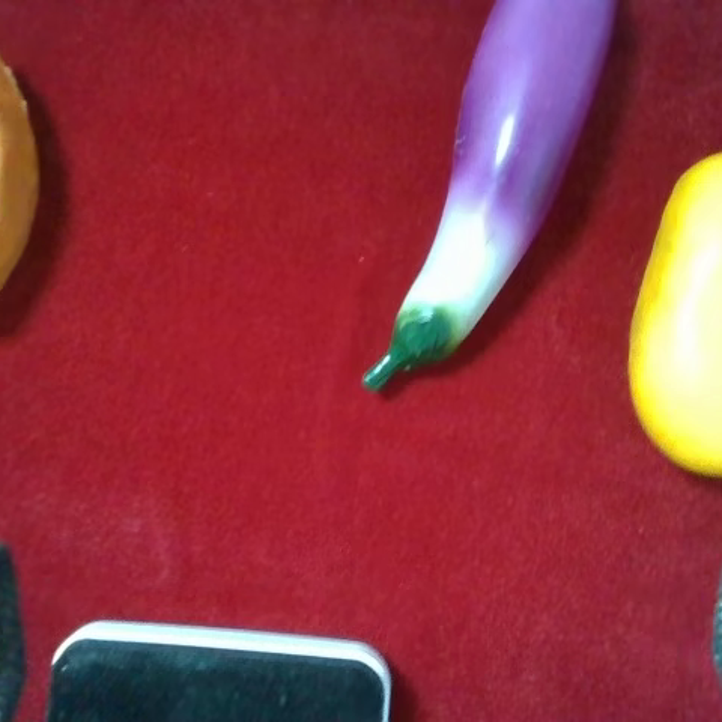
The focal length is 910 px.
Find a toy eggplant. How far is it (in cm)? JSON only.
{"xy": [542, 48], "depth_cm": 35.5}
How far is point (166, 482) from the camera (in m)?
0.381
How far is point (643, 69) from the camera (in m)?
0.401
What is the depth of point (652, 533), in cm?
37.6
